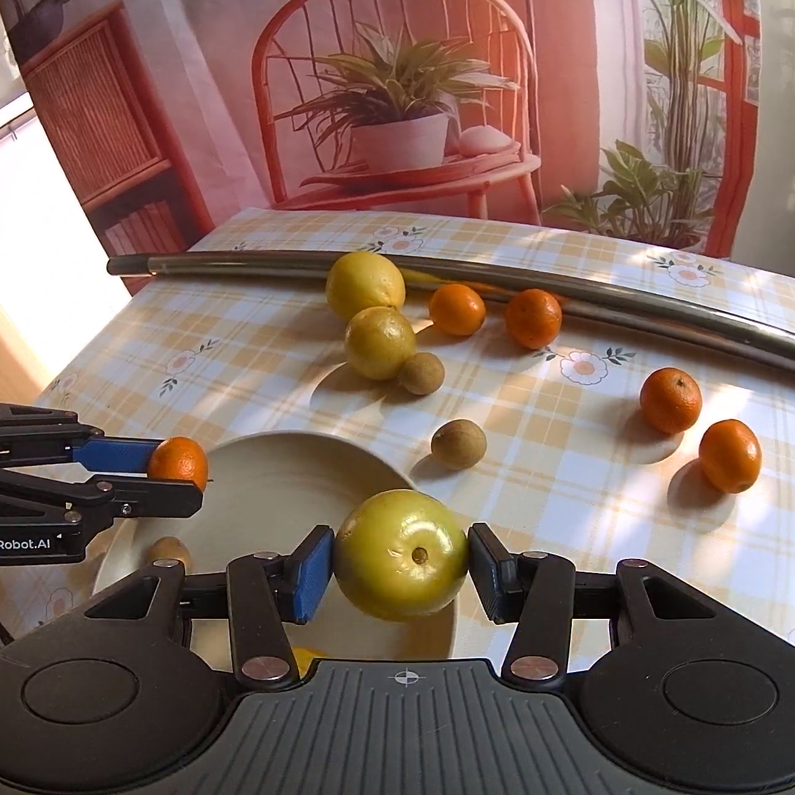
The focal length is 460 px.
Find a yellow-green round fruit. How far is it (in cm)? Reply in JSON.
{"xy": [403, 554], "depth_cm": 12.3}
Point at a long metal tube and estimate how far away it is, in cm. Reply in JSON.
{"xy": [667, 321], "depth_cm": 26.2}
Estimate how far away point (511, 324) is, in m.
0.285
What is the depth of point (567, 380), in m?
0.271
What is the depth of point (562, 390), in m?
0.268
